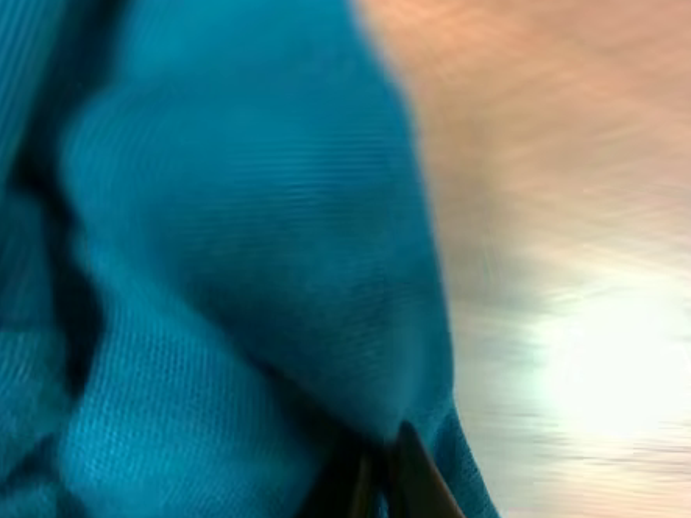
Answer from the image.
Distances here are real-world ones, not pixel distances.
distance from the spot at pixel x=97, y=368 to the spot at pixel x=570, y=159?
11.5 cm

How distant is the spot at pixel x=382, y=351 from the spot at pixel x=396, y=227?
2.5 cm

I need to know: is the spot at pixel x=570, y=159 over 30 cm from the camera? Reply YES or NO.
NO

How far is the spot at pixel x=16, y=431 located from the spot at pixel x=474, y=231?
9.8 cm

